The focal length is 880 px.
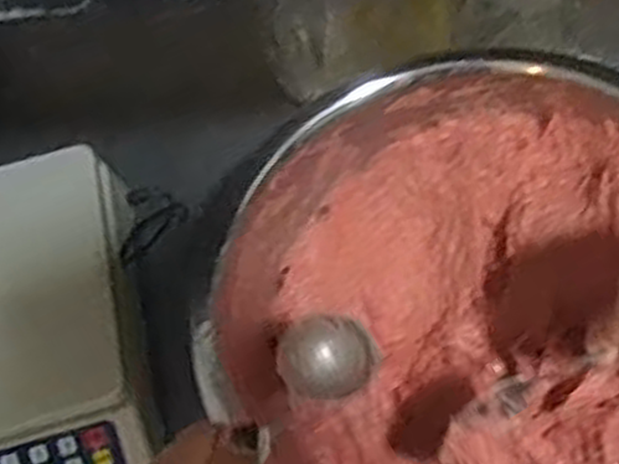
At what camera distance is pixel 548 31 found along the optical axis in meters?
0.61

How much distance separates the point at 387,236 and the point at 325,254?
0.140 feet

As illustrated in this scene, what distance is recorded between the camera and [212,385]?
43.7cm

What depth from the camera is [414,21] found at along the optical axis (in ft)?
1.89

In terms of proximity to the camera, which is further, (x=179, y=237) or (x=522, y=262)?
(x=179, y=237)

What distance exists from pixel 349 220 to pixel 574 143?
5.60 inches

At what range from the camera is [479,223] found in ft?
1.69

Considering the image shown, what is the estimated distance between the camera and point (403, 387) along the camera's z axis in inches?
19.08

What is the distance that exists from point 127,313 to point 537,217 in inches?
9.75

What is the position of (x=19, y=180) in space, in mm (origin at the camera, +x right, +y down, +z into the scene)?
(-172, -31, 577)

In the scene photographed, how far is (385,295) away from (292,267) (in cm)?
5.8

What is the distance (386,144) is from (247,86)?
128 millimetres

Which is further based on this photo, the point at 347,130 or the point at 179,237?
the point at 179,237

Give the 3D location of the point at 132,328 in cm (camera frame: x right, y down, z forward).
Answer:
(-10.0, 5.7, 53.9)

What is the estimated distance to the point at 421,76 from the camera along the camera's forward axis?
492mm

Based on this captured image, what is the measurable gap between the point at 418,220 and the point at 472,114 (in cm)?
7.3

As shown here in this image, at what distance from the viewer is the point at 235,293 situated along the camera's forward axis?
1.572ft

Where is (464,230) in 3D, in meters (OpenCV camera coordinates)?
(0.094, -0.001, 0.519)

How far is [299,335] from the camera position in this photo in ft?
1.32

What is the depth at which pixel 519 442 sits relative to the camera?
44.8 centimetres
